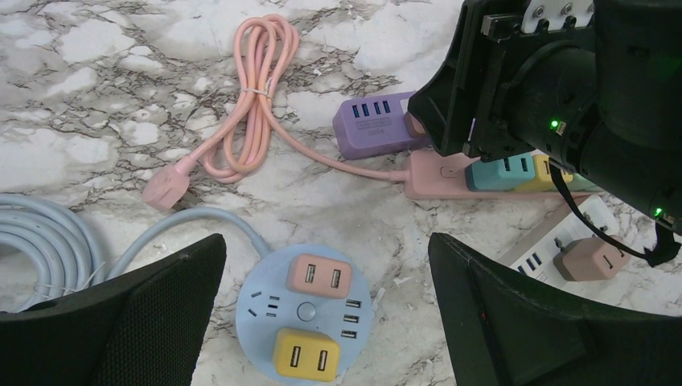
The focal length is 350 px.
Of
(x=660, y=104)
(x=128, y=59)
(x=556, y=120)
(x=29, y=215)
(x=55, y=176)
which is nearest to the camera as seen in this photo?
(x=660, y=104)

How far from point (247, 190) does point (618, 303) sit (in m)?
0.42

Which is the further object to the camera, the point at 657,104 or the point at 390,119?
the point at 390,119

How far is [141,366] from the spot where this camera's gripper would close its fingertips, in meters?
0.08

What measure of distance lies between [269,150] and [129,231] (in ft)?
0.44

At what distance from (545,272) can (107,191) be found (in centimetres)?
39.9

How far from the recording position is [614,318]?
5.4 centimetres

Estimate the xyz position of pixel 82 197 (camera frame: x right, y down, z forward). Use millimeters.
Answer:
(-212, 0, 279)

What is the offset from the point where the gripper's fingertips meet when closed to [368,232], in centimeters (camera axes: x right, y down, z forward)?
(3.1, 1.5, 18.1)

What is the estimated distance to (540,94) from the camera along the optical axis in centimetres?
18.6

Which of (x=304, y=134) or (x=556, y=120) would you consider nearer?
(x=556, y=120)

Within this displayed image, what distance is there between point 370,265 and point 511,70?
199 millimetres

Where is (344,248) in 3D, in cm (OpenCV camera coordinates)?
(0.0, 4.7, 32.1)

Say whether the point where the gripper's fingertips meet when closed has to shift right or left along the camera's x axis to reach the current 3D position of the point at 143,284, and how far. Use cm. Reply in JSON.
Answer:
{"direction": "left", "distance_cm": 4.4}

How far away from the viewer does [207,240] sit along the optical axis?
0.427 ft

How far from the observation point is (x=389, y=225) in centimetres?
33.7

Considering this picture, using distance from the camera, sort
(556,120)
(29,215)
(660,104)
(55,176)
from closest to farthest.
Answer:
(660,104) < (556,120) < (29,215) < (55,176)

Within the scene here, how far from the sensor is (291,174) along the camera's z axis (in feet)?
1.07

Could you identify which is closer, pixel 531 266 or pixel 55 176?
pixel 55 176

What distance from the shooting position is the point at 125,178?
29.0cm

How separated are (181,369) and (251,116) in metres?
0.25

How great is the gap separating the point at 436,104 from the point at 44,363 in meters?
0.26

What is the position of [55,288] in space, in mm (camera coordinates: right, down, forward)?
(-194, 61, 231)

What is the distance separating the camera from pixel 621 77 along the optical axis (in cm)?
11.7

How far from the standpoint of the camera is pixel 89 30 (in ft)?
1.02

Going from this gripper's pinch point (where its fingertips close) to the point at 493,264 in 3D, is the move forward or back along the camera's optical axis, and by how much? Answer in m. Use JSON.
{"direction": "back", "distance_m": 0.044}

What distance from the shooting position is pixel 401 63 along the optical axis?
38.3 cm
